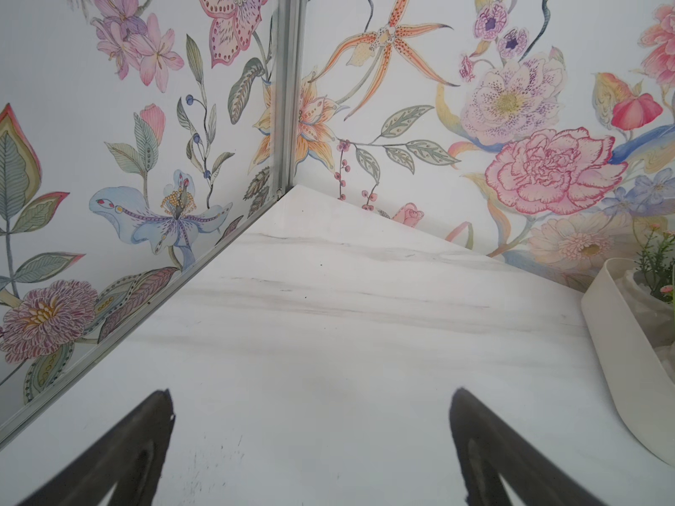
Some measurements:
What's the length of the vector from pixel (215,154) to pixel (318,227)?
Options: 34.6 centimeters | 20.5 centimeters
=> 20.5 centimeters
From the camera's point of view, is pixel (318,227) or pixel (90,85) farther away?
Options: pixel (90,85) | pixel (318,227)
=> pixel (318,227)
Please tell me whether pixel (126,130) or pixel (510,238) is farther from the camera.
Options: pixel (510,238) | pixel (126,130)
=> pixel (510,238)
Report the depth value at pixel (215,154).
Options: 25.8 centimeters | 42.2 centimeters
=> 42.2 centimeters
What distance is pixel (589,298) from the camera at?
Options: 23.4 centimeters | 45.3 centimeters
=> 45.3 centimeters
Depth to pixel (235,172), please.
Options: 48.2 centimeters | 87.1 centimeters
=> 48.2 centimeters
